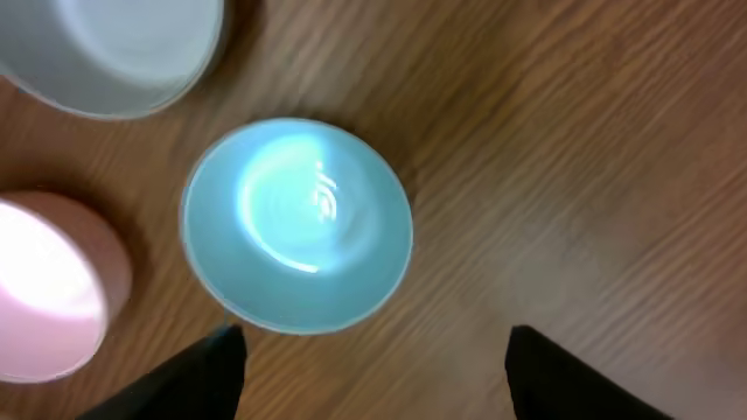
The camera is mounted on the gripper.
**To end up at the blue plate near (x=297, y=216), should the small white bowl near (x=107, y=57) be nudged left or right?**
Right.

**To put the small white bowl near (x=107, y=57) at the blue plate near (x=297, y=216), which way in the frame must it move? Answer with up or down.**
Down.

